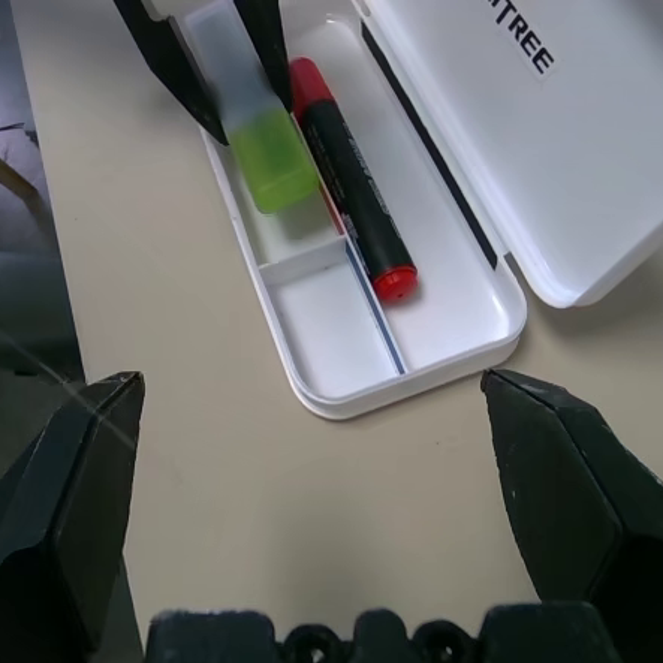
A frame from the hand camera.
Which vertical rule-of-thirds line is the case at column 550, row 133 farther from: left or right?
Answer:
left
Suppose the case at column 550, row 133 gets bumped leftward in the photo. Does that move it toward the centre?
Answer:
yes
